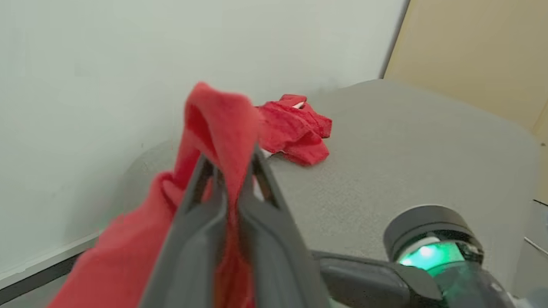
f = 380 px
The scene depth at pixel 528,72 is 1390 mm.
Seen from the camera, pixel 486,57 lies at a depth of 1430 mm.
The depth offset of pixel 496,175 relative to pixel 33,306 is 111 mm.
From the lens, pixel 285,175 is about 607 mm away.
The estimated depth of pixel 130,63 from the camera is 644 mm.
